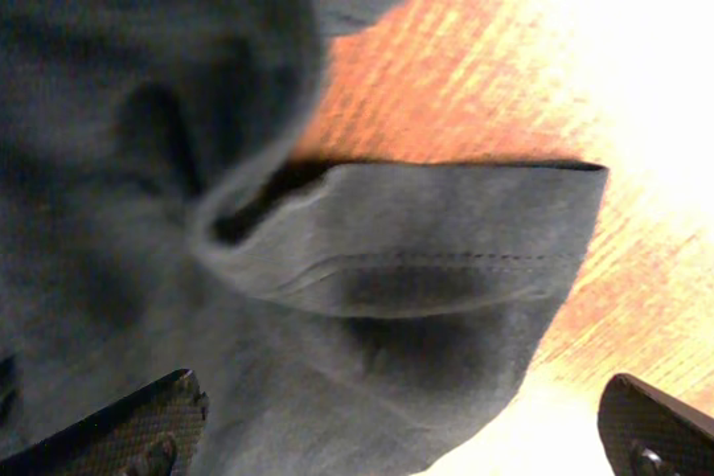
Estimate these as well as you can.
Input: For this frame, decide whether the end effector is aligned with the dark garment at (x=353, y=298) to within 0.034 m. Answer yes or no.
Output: Yes
